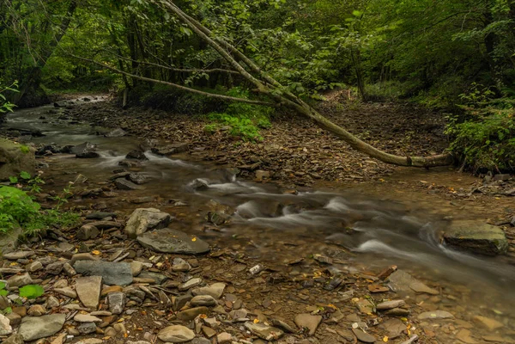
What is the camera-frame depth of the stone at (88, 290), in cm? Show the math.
Edge pixels: (91, 276), (91, 309)
Physical span across the line of sight ≈ 33.8 cm
Span in pixels = 309 − 276 = 33 px
Focal length ≈ 310 px
Distance from the camera = focal length × physical span / span in pixels = 310 × 33.8 / 33 = 317.5 cm
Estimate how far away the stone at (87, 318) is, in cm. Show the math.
Edge pixels: (73, 319), (101, 319)
Physical span across the line of sight ≈ 25.4 cm
Span in pixels = 101 − 73 = 28 px
Distance from the camera = focal length × physical span / span in pixels = 310 × 25.4 / 28 = 281.2 cm
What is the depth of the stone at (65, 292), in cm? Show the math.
Edge pixels: (53, 288), (77, 296)
Physical span across the line of sight ≈ 25.2 cm
Span in pixels = √((77 − 53)² + (296 − 288)²) = 25 px
Distance from the camera = focal length × physical span / span in pixels = 310 × 25.2 / 25 = 312.5 cm
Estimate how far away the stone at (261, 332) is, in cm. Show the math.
Edge pixels: (244, 323), (280, 337)
Physical span across the line of sight ≈ 37.8 cm
Span in pixels = √((280 − 244)² + (337 − 323)²) = 39 px
Distance from the camera = focal length × physical span / span in pixels = 310 × 37.8 / 39 = 300.5 cm
